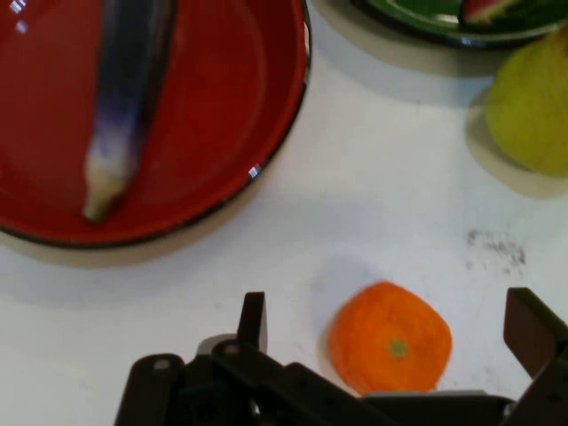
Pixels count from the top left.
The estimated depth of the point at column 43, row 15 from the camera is 37 cm.
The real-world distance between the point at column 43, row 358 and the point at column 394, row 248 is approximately 21 cm.
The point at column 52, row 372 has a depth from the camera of 31 cm.
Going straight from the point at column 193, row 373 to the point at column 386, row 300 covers 15 cm.
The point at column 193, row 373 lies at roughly 13 cm from the camera.
